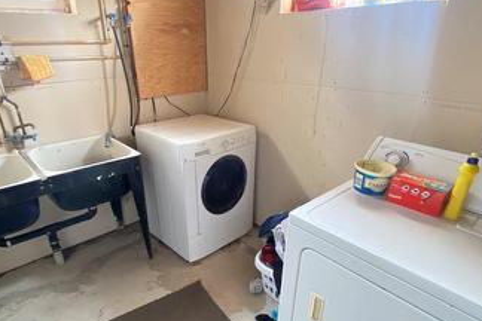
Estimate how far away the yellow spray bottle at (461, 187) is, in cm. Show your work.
Edges: (475, 153), (448, 220)
Real span ≈ 25.1 cm
Apparent span = √((475 − 448)² + (220 − 153)²) = 72 px
Focal length ≈ 310 px
Distance from the camera = focal length × real span ÷ apparent span = 310 × 25.1 ÷ 72 = 108.1 cm
